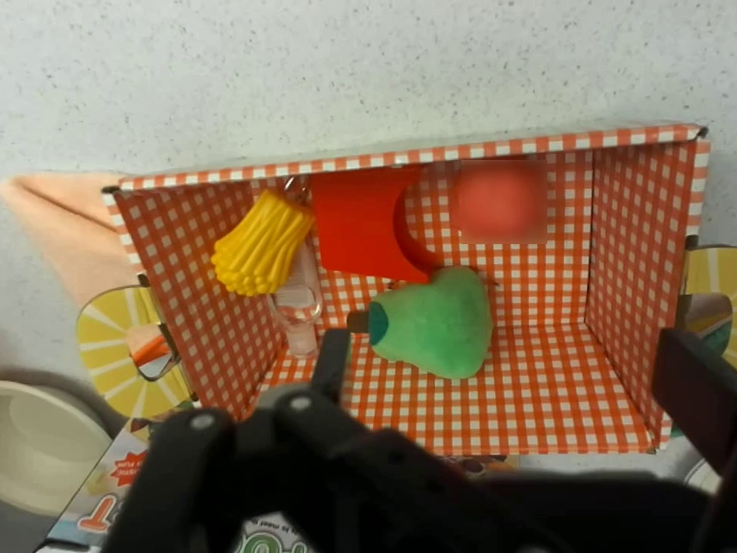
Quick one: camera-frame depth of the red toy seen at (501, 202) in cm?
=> 28.7 centimetres
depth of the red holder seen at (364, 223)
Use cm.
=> 32.4 centimetres
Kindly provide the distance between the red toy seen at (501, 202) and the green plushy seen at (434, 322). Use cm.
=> 8.2 centimetres
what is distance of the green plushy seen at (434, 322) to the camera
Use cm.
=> 32.7 centimetres
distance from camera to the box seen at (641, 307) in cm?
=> 29.4 centimetres
